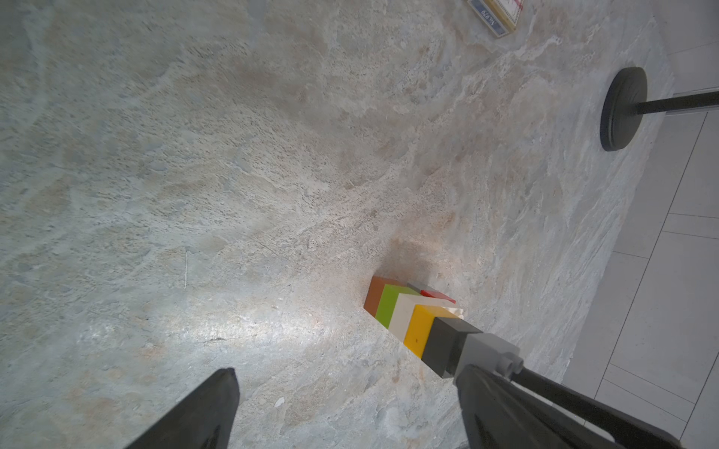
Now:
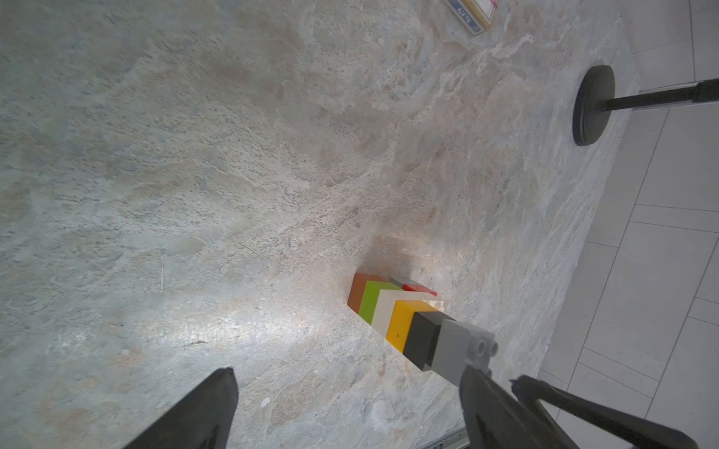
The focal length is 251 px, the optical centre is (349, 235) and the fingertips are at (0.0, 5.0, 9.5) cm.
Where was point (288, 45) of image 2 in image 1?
[312, 49]
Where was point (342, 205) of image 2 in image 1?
[360, 208]
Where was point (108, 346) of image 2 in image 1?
[133, 339]
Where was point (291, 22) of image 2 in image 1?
[315, 27]
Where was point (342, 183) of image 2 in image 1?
[361, 186]
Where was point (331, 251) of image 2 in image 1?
[348, 253]
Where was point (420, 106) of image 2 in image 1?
[441, 110]
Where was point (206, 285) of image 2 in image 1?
[227, 283]
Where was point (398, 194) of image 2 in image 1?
[416, 197]
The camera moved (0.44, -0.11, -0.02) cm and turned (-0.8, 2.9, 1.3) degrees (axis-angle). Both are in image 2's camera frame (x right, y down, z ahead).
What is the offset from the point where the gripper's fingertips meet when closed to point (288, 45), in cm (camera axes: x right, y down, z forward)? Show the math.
In image 1: (312, 49)
Lens distortion: small
With the camera's turn undone = (312, 49) rotated by (0.8, -2.9, -1.3) degrees = (294, 43)
Disparity in x = 294 − 288 = 6 px, too small to triangulate
Depth ≈ 16.2 cm
Right of the camera ≈ -3.9 cm
Down from the camera ≈ -11.6 cm
Offset = (right, down, depth) − fingertips = (-3.9, -11.6, 16.2) − (0.0, 5.0, 9.5) = (-3.9, -16.6, 6.7) cm
Between the fingers? no
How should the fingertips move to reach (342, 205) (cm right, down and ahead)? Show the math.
In image 1: (360, 208)
Lens distortion: small
With the camera's turn undone = (360, 208) rotated by (0.8, -2.9, -1.3) degrees = (347, 204)
Disparity in x = 347 − 342 = 5 px, too small to triangulate
Depth ≈ 21.0 cm
Right of the camera ≈ -0.6 cm
Down from the camera ≈ -2.3 cm
Offset = (right, down, depth) − fingertips = (-0.6, -2.3, 21.0) − (0.0, 5.0, 9.5) = (-0.6, -7.3, 11.5) cm
Between the fingers? no
